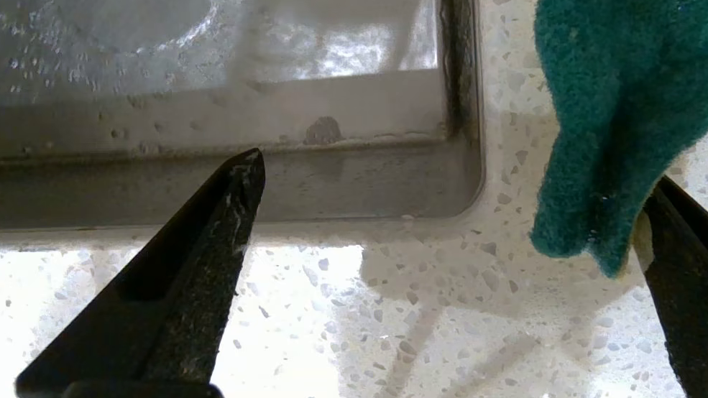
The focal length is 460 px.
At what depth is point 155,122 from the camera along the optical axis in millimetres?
400

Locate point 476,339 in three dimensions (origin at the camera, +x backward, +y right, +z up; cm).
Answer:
(-13.4, 3.6, -4.1)

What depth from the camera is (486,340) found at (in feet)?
0.43

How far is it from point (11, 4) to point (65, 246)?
344mm

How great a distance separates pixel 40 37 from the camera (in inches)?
16.22

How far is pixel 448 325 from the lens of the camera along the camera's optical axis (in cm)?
13.5

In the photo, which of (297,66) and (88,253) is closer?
(88,253)

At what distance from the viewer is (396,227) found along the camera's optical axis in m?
0.14

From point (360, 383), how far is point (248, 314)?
0.137 ft

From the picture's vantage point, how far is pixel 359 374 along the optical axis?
0.478 ft

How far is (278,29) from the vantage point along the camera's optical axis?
0.36 metres

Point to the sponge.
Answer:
[644,74]

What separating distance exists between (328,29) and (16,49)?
0.28 meters

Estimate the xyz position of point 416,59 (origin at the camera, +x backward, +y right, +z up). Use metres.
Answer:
(-0.332, 0.046, 0.101)

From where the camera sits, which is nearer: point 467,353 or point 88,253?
point 467,353

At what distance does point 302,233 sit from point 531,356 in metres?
0.08

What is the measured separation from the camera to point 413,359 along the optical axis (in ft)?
0.46
